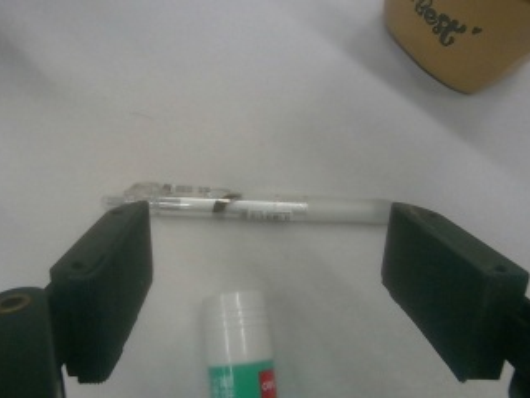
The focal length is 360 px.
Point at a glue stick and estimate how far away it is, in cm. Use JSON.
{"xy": [240, 349], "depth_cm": 13.0}
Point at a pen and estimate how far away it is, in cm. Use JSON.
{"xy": [249, 206], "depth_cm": 16.7}
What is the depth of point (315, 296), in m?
0.161
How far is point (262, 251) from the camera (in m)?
0.169
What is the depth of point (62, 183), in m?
0.184
